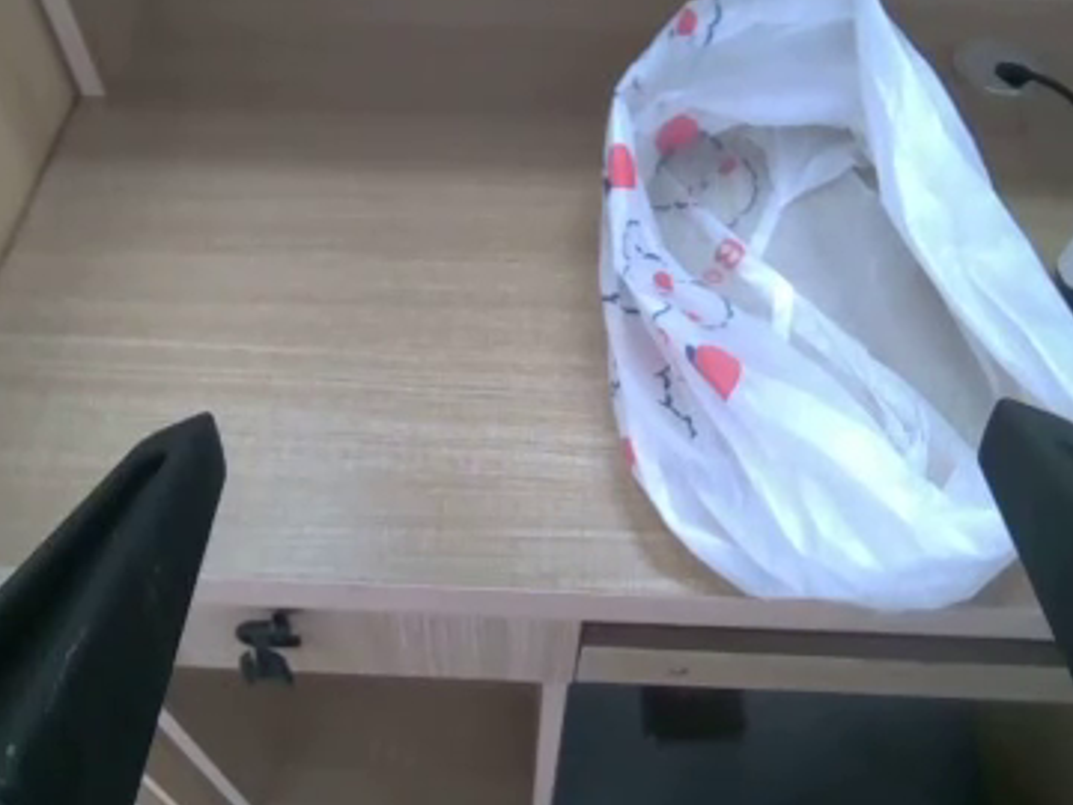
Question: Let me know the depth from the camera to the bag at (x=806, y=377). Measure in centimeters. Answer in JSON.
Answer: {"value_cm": 38.2}

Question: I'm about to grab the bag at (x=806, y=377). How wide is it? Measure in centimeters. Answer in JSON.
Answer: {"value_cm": 20.6}

